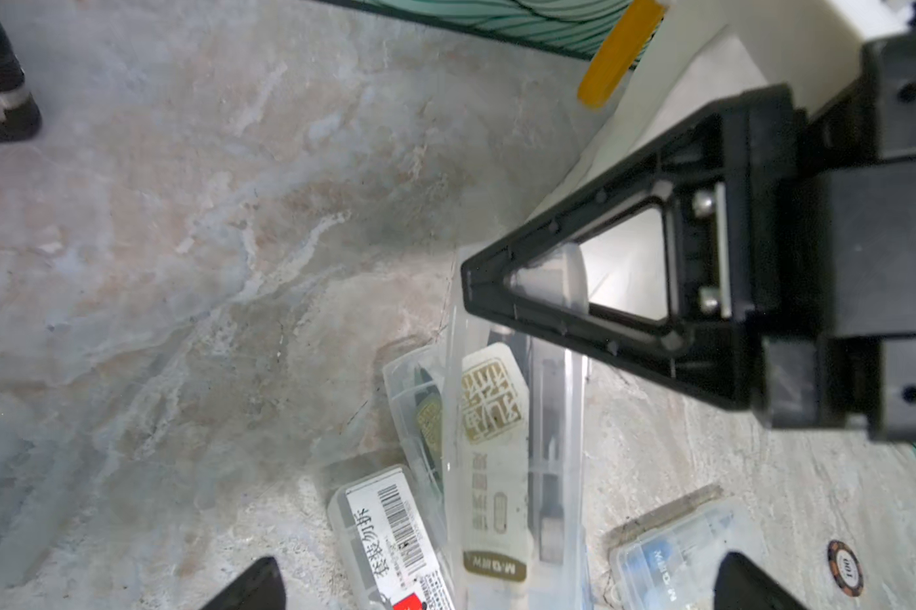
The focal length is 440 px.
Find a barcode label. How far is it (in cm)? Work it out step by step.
Position in the image: (388, 523)
Endpoints: (367, 581), (435, 554)
Span in pixels = sqrt((435 - 367)^2 + (581 - 554)^2) = 73 px
Actual span: about 3.3 cm
Distance = focal length * actual span / span in pixels = 440 * 3.3 / 73 = 19.9 cm
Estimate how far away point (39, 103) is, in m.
0.241
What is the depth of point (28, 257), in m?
0.211
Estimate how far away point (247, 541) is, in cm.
20.6
